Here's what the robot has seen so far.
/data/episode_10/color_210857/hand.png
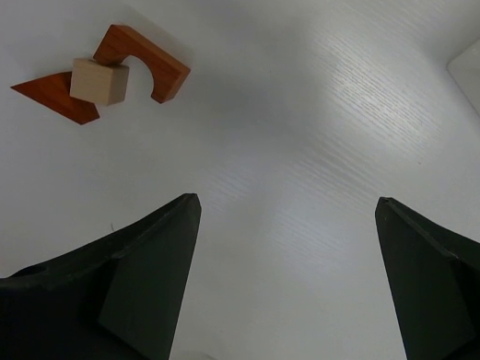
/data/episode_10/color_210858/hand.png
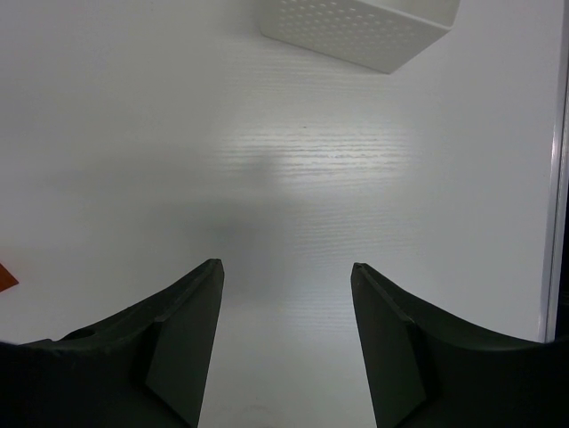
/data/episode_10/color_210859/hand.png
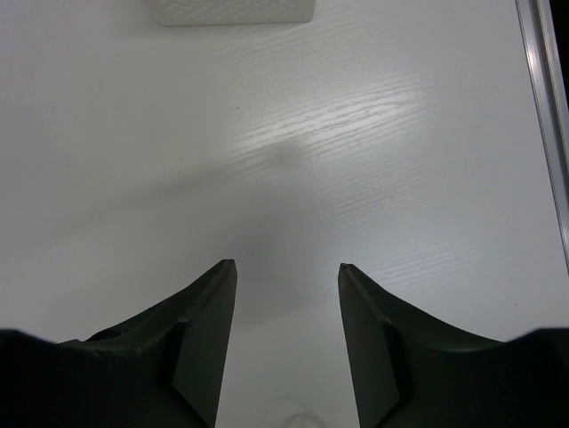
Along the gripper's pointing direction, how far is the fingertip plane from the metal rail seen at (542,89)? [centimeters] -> Something like 18.1 centimeters.
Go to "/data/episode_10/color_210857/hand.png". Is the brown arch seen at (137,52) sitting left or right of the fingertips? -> Confirmed: left.
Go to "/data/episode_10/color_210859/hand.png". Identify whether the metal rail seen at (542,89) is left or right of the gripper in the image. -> Right for the metal rail seen at (542,89).
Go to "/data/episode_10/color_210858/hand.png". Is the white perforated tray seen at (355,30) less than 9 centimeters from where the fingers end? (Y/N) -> N
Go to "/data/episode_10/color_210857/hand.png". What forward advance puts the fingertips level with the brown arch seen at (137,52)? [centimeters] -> About 14.9 centimeters.
